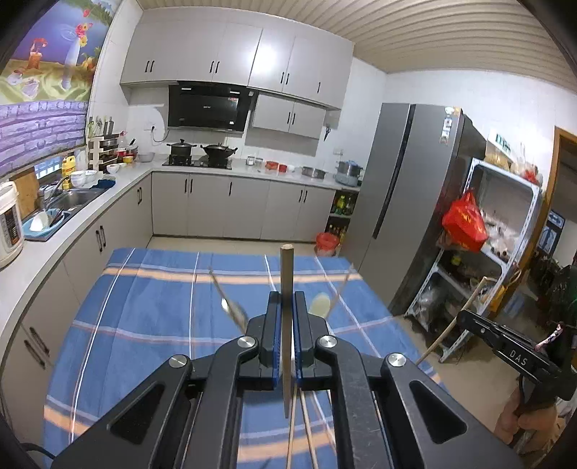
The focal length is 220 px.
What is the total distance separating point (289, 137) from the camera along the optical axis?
8.254 ft

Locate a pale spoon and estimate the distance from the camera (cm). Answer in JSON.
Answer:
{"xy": [320, 303], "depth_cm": 38.0}

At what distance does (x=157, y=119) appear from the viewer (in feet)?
6.34

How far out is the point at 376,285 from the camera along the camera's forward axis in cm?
178.2

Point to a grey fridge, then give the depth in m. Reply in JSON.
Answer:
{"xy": [408, 202], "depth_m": 1.482}

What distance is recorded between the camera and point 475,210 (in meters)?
0.95

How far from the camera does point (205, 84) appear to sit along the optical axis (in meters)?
1.71

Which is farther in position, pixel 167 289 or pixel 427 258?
pixel 427 258

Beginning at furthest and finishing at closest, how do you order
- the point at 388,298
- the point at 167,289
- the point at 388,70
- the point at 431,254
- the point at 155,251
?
the point at 388,70, the point at 388,298, the point at 431,254, the point at 155,251, the point at 167,289

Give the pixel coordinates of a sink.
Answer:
(69, 198)

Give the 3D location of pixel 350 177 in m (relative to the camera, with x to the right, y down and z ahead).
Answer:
(0.753, -0.753, 2.498)

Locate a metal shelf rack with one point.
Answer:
(505,253)

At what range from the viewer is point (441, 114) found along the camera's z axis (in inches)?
42.65

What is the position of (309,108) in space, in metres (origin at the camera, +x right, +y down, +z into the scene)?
(0.249, -1.465, 2.141)

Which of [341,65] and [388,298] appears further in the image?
[341,65]

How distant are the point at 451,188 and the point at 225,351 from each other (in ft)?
5.53

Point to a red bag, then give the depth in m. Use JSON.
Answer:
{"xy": [465, 224], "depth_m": 0.925}

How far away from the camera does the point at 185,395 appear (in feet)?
0.18

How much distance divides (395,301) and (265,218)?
5.028ft

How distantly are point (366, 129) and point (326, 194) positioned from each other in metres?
1.29

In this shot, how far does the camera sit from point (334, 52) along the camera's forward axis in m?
1.77

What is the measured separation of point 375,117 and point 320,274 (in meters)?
2.96

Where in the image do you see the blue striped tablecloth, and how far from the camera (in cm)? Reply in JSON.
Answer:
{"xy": [152, 310], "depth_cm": 41.2}
